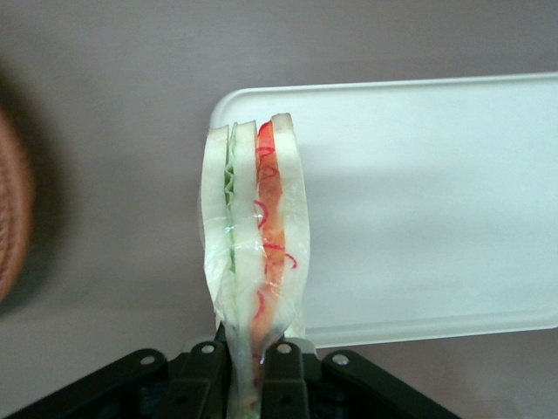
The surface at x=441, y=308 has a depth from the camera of 36.9 cm.
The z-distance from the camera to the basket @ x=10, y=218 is 25.7 cm.
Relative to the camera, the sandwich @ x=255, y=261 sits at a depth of 15.2 cm.
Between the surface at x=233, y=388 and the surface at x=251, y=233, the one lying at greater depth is the surface at x=251, y=233.
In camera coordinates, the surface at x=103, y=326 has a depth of 35.5 cm.
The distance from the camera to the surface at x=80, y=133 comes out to 30.0 cm.
